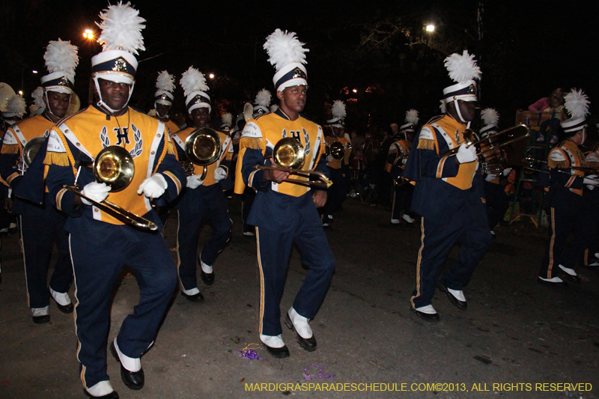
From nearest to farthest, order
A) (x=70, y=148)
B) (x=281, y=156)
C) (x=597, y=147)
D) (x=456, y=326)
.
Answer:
(x=70, y=148)
(x=281, y=156)
(x=456, y=326)
(x=597, y=147)

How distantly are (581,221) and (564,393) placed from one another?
3698 millimetres

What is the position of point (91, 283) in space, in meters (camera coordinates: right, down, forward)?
(-1.40, 0.56, 3.21)

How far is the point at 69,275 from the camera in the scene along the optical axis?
5.05m

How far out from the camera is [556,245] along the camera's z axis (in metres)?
6.38

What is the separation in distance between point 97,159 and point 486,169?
18.3 ft

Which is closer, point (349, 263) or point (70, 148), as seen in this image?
point (70, 148)

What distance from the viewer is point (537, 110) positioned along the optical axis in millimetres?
12055

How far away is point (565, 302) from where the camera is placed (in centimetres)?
584

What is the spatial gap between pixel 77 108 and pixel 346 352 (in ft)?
15.8

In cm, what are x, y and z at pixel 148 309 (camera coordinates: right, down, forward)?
(-108, 79, 343)

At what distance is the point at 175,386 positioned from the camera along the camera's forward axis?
3.57 m

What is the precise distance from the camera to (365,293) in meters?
5.90

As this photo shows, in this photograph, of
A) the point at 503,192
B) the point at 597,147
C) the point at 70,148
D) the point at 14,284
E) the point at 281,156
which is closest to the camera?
the point at 70,148

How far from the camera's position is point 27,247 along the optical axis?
4.73 m

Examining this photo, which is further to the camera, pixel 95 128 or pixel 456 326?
pixel 456 326

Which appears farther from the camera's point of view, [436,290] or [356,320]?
[436,290]

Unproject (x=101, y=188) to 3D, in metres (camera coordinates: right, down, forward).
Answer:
(-1.20, -0.07, 2.90)

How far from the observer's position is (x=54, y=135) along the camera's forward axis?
10.2ft

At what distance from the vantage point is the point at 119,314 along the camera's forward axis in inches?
196

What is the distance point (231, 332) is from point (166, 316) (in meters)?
0.80

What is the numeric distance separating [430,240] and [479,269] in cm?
265

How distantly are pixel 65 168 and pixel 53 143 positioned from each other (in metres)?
0.17
